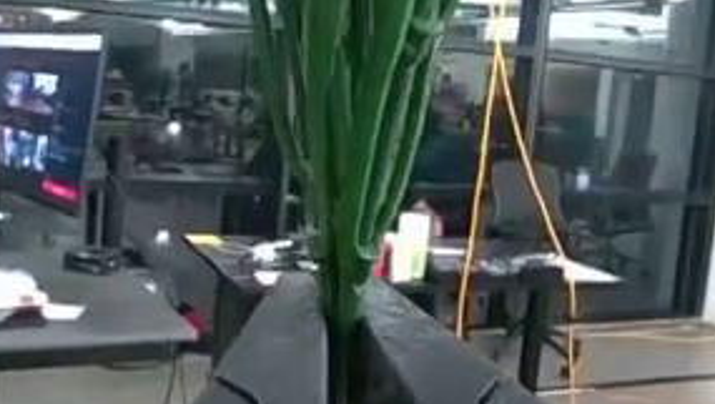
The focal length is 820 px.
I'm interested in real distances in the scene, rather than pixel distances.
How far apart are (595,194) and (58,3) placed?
11.601ft

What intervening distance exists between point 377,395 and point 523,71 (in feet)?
16.920

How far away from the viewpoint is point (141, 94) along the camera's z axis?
4127 mm

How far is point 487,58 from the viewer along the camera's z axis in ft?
15.679

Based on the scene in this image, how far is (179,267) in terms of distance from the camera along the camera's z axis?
3838 mm

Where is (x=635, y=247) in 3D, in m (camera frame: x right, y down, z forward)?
(1.841, 0.297, 5.697)

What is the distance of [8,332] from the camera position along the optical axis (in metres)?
1.339

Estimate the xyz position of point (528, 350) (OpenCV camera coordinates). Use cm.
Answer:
(72.1, 63.6, 364.2)

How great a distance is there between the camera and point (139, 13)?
13.318 feet

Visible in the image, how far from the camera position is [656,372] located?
182.81 inches

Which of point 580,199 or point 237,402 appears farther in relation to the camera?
point 580,199

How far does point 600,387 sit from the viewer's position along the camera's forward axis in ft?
14.152

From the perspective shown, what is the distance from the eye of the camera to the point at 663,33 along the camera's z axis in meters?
5.574

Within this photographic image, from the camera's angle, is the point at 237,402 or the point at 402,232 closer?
the point at 237,402

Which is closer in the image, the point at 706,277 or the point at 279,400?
the point at 279,400

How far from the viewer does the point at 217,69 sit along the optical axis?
429.3cm

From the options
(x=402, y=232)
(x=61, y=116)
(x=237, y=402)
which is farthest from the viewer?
(x=402, y=232)

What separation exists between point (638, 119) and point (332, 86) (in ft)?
19.025

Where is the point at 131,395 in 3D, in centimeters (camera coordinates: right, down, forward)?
(-102.0, 86.7, 359.4)

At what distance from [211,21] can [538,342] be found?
2.283 meters

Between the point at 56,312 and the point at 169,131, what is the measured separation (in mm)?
2846

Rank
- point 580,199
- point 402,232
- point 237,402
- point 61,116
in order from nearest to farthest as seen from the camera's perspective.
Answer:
1. point 237,402
2. point 61,116
3. point 402,232
4. point 580,199

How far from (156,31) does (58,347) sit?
3.062 m
